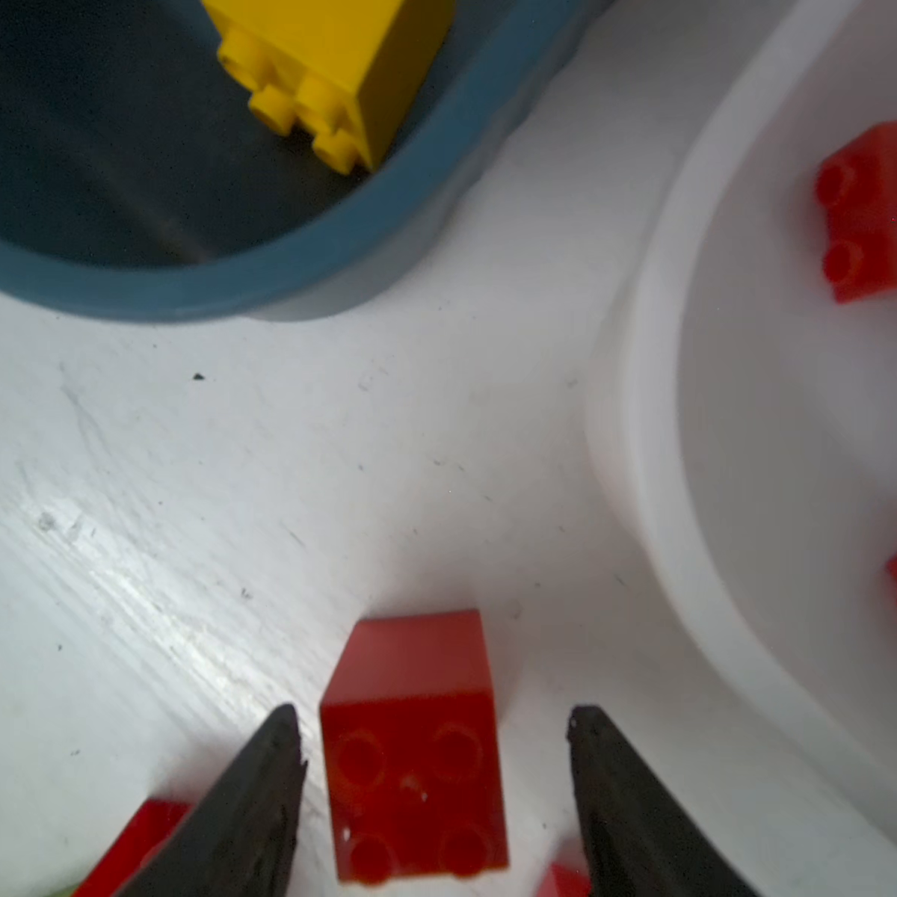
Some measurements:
Please identify which of the red brick at [414, 777] and the white tray at [646, 466] is closest to the gripper fingertips. Tell me briefly.
Answer:
The red brick is nearest.
